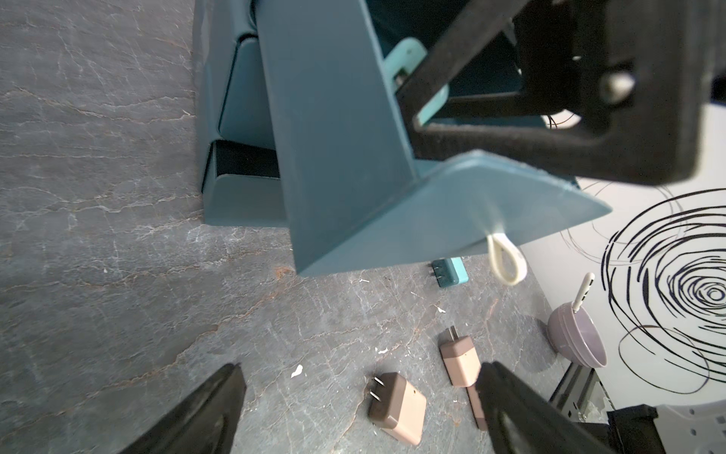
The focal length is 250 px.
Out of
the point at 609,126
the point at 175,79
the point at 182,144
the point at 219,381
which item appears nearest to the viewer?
the point at 609,126

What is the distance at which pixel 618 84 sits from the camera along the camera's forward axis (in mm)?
60

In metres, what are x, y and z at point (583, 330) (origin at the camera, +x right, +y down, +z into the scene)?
(0.457, 0.192, 0.519)

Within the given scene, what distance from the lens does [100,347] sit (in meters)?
0.155

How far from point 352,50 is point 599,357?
686 millimetres

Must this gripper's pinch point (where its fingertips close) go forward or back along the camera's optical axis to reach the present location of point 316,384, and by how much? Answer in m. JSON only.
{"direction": "forward", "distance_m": 0.125}

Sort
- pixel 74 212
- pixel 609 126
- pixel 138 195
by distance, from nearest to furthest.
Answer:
1. pixel 609 126
2. pixel 74 212
3. pixel 138 195

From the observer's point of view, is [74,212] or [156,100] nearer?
[74,212]

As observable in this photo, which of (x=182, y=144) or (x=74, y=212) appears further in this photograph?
(x=182, y=144)

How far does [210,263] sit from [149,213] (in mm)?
58

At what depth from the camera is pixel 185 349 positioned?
0.586 feet

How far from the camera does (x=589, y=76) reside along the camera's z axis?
2.51 inches

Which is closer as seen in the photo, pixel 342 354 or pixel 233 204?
pixel 233 204

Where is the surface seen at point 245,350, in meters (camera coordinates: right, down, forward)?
(-0.091, 0.089, 0.200)

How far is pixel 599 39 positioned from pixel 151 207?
10.47 inches

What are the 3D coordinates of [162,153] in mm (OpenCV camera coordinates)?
(-175, -64, 225)

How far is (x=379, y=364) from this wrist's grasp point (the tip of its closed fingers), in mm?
191

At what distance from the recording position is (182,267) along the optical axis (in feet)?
0.650

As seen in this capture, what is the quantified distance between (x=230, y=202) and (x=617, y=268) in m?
0.765

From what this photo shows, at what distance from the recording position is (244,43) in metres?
0.128

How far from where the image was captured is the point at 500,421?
8.3 centimetres

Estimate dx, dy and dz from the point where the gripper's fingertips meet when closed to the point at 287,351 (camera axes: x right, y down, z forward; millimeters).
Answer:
(-62, 47, 122)

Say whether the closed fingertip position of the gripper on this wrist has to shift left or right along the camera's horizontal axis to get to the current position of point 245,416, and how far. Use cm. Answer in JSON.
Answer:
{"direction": "left", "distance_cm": 8.3}

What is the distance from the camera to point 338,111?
0.219ft

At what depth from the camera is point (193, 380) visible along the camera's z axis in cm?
17.5

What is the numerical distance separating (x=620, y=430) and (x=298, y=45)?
533mm

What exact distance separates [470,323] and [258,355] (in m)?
0.314
